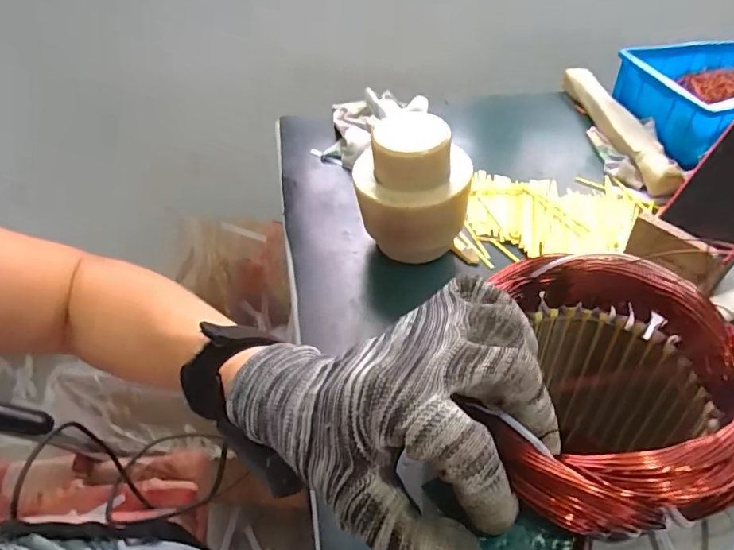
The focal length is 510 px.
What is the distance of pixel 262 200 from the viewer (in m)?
1.31

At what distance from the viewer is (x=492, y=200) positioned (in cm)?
59.6

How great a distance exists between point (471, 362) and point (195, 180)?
128.5 cm

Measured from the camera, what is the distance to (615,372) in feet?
0.88

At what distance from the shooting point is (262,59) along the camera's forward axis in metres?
1.22

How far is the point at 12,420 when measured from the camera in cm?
56.4

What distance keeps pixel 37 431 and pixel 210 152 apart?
0.89m

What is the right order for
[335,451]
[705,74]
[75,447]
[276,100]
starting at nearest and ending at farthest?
1. [335,451]
2. [75,447]
3. [705,74]
4. [276,100]

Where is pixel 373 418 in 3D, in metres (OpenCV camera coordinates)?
(0.003, 0.053, 0.187)

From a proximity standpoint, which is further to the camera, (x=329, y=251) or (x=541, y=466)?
(x=329, y=251)

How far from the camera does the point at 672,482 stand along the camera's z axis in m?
0.17

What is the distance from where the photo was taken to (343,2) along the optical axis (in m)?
1.07

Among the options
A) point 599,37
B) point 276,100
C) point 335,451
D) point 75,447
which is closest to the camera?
point 335,451

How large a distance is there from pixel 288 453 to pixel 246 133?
1.18 m

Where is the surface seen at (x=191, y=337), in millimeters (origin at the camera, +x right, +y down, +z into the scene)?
(-95, 35, 293)

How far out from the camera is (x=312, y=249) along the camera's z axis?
54.5cm

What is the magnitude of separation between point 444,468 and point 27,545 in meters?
0.40

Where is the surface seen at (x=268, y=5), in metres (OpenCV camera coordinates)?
(-0.202, -0.565, 1.132)

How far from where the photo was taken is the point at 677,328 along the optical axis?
24.8cm

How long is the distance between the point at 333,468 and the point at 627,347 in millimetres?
169

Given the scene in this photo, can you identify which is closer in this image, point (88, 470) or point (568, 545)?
point (568, 545)

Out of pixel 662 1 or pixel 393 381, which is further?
pixel 662 1

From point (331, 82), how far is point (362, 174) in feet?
2.61
